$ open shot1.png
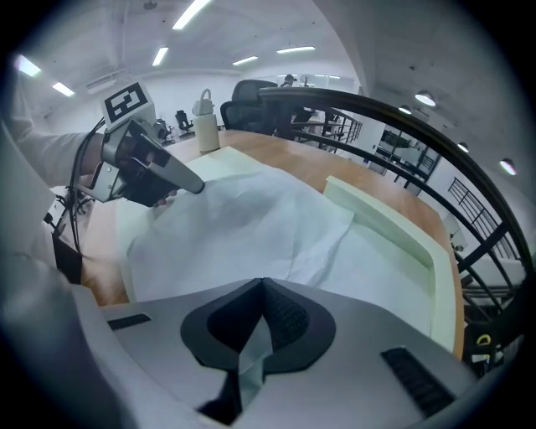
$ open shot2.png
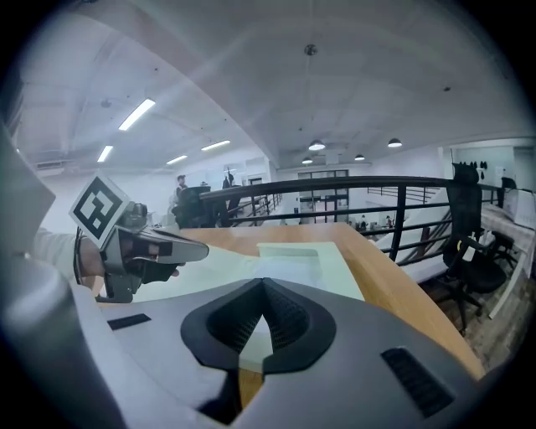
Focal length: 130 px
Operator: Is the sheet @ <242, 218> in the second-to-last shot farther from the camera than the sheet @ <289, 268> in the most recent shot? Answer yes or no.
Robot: No.
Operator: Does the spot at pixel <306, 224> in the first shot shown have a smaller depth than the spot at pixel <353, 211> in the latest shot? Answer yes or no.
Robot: Yes.
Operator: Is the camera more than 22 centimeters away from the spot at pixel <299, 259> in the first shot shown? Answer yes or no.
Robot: No.
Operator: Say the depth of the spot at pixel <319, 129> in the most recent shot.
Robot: 389.1 centimeters.
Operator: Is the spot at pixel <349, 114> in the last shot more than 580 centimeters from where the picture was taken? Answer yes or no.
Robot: No.
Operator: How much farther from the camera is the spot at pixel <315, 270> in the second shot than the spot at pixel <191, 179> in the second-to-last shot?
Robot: 14.7 centimeters.
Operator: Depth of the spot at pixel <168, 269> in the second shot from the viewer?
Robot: 15.8 centimeters.
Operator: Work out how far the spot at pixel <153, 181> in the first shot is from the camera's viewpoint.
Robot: 14.0 centimeters.
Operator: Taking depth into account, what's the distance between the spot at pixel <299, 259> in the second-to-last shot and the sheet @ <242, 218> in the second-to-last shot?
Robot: 9.1 centimeters.
